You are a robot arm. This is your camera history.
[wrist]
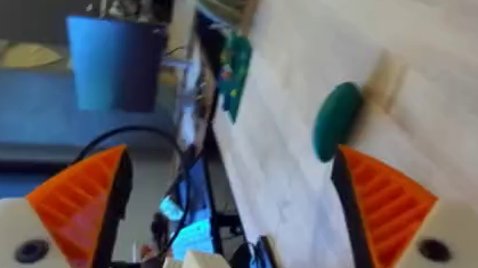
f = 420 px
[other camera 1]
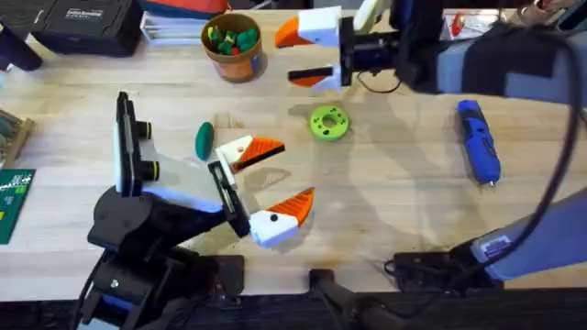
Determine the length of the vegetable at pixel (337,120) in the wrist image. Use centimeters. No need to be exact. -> 8
